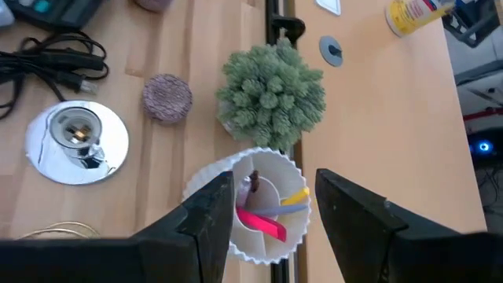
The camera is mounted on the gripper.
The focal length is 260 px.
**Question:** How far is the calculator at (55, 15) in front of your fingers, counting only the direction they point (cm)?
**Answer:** 22.1

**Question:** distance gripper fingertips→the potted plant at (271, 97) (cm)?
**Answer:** 19.3

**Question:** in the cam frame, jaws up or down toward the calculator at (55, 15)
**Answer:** up

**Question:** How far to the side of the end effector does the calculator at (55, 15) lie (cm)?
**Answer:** 23.1 to the left

